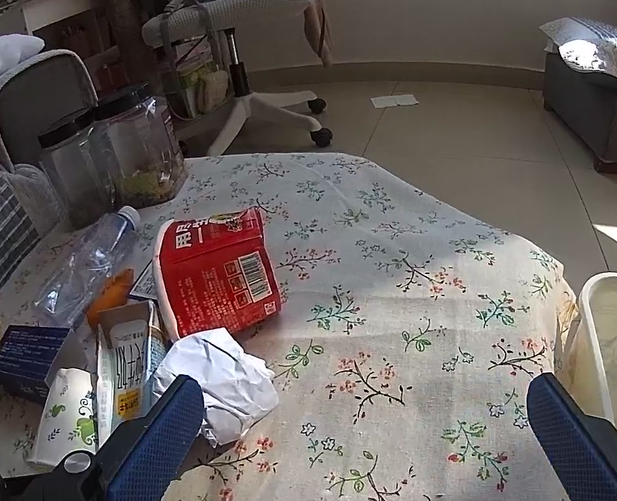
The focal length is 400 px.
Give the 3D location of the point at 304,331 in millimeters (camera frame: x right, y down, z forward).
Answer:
(-4, 63, 307)

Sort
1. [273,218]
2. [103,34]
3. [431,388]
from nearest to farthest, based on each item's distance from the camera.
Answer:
[431,388] → [273,218] → [103,34]

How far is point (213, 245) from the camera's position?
29.4 centimetres

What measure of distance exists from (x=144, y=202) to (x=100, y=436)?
0.378 m

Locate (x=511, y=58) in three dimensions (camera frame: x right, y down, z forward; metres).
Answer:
(0.856, -0.863, 1.441)

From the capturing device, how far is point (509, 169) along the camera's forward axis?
94.9 cm

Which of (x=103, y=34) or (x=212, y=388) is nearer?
(x=212, y=388)

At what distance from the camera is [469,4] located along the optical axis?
1361mm

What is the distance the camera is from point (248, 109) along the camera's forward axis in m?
1.243

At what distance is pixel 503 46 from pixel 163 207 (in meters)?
1.597

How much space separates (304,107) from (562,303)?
1299mm

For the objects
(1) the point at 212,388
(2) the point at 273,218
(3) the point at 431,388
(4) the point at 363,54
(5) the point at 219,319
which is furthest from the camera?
(4) the point at 363,54

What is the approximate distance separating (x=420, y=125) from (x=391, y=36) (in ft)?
2.131

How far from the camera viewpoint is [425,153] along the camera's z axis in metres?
1.076

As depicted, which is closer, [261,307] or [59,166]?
[261,307]

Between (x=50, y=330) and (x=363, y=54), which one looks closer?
(x=50, y=330)

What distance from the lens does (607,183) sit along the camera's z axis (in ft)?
2.747

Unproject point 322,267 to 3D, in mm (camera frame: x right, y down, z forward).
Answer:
(13, 16, 366)

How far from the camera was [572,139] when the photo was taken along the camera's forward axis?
1.048 metres

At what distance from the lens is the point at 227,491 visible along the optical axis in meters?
0.217

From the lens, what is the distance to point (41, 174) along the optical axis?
0.539 meters

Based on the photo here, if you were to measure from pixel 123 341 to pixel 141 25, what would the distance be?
1143 mm

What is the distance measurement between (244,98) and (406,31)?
0.846m
